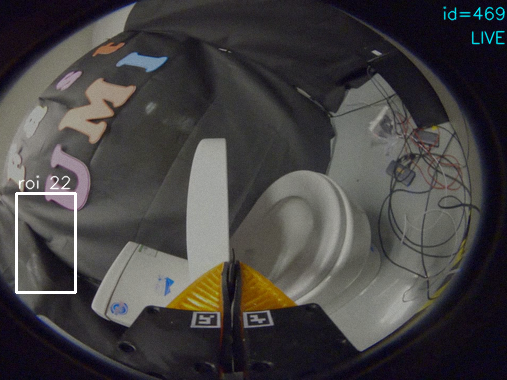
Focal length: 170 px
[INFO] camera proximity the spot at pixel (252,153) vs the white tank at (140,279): white tank at (140,279)
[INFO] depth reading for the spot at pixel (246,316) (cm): 6.0
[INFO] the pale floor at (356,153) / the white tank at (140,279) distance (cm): 96.1
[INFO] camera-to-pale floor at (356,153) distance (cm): 67.6
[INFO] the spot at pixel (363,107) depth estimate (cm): 68.2
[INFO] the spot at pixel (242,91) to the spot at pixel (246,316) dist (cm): 90.4
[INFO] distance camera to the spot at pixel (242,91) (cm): 71.9
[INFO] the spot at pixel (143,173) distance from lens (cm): 58.4
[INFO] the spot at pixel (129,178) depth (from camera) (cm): 56.2
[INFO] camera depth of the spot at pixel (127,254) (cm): 37.3
